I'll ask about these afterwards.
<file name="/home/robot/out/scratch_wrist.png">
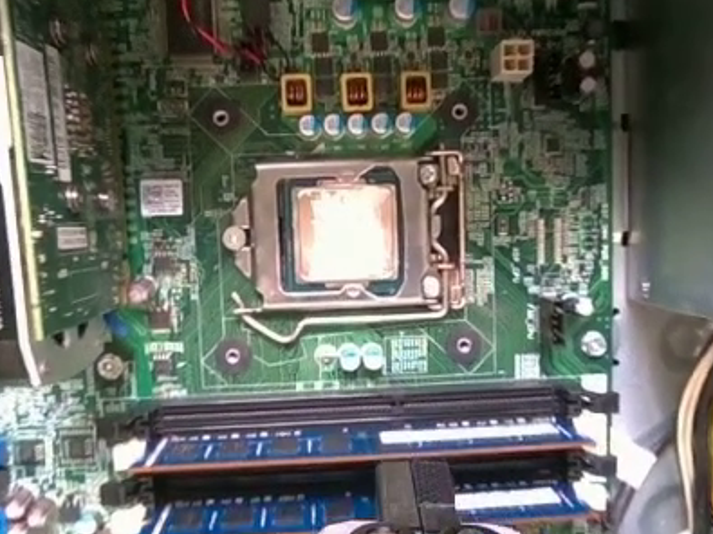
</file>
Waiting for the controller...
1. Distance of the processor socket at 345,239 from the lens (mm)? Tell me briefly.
224 mm or so.
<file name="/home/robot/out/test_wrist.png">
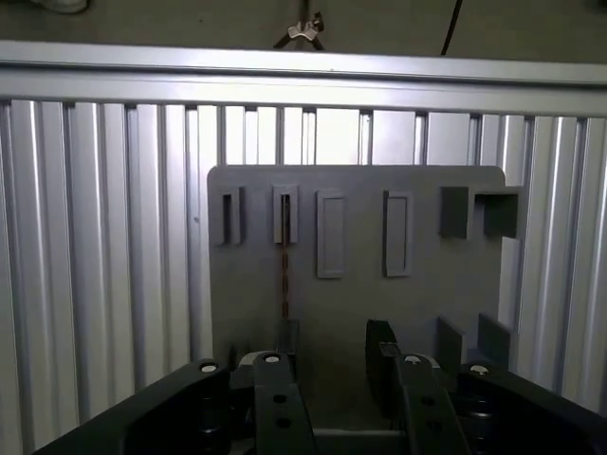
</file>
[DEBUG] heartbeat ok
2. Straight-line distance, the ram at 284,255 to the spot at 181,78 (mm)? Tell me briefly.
Somewhere around 137 mm.
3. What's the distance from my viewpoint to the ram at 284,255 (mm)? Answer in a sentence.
The ram at 284,255 sits about 253 mm away.
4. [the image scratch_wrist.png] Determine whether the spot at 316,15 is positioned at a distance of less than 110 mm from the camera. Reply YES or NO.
NO
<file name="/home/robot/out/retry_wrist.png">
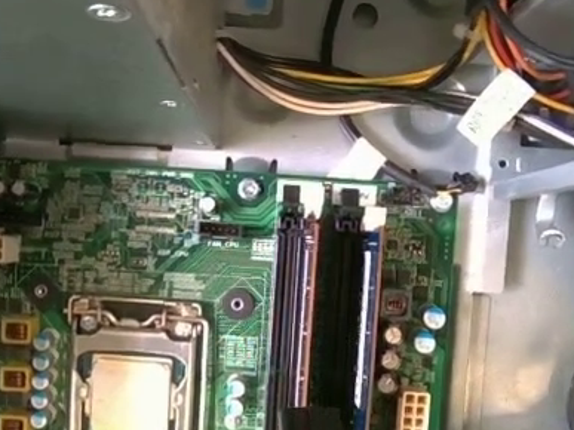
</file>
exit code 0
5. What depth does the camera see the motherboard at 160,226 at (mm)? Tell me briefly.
Looks like 219 mm.
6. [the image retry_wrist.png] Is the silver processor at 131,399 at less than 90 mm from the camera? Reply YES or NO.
NO
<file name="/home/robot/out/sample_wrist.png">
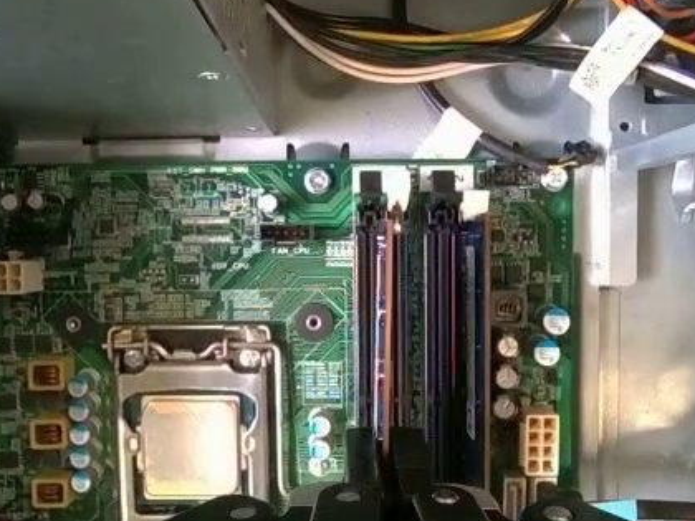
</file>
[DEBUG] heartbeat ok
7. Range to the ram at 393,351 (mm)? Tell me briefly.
185 mm or so.
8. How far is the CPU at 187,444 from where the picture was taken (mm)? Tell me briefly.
Maybe 197 mm.
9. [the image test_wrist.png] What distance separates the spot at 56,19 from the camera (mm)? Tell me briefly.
Roughly 948 mm from the viewpoint.
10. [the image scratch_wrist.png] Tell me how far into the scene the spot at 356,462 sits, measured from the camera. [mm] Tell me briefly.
Maybe 208 mm.
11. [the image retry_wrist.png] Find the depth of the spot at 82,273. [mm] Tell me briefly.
217 mm or so.
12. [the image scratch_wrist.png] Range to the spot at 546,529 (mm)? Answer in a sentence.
The depth is 231 mm.
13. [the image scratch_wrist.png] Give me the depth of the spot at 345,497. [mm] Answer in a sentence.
Its depth is about 218 mm.
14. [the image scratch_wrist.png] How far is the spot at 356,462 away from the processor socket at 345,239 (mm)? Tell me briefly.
Around 68 mm.
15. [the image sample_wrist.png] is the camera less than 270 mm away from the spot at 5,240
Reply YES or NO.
YES
